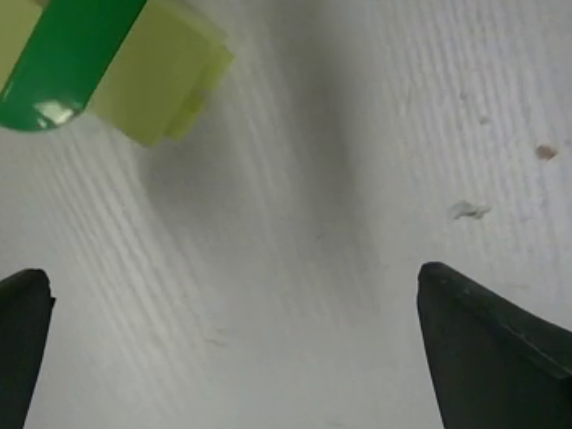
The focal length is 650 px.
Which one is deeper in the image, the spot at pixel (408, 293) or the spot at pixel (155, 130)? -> spot at pixel (408, 293)
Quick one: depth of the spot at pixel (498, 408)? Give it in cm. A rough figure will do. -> 10
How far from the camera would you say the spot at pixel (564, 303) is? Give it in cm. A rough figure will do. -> 20
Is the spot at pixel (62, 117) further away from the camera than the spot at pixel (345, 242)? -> nope
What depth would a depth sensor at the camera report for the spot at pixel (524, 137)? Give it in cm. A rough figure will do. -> 19
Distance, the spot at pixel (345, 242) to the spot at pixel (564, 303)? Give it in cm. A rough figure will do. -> 7
